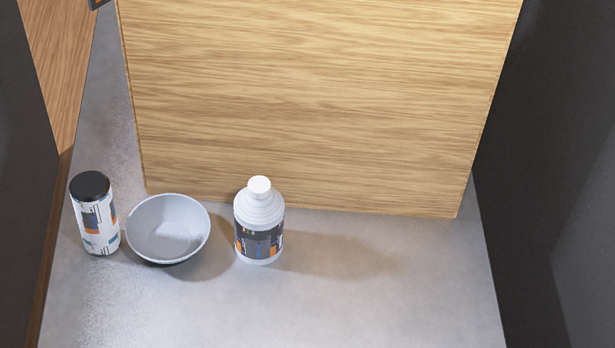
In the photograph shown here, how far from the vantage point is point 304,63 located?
1053 mm

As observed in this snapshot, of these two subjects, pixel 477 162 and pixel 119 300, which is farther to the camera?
pixel 477 162

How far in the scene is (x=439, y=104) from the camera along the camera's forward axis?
1093 millimetres

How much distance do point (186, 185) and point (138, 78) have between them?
0.219 metres

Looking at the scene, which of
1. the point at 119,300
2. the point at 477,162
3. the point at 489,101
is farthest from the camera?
the point at 477,162

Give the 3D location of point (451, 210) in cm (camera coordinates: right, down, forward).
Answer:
(21.1, 5.4, 126.3)

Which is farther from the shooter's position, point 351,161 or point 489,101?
point 351,161

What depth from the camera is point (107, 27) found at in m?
1.509

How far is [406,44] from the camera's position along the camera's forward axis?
1.019m

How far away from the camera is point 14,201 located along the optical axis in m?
2.001

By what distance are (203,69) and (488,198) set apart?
2.669 feet

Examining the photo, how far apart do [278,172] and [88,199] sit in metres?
0.267

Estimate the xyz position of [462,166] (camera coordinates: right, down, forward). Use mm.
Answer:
(213, -10, 1184)

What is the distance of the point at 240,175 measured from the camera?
1.232m

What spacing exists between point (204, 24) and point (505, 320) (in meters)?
0.866

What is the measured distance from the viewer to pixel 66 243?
1.221 meters

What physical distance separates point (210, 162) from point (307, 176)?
0.452 feet

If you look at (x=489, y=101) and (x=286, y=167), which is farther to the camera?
(x=286, y=167)

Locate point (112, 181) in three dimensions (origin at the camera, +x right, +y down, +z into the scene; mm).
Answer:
(-294, 11, 1295)

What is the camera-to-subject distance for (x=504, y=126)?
159.1 centimetres

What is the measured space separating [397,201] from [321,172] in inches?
4.93

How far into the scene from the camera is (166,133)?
1171 millimetres

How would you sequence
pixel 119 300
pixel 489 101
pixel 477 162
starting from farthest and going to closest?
1. pixel 477 162
2. pixel 119 300
3. pixel 489 101
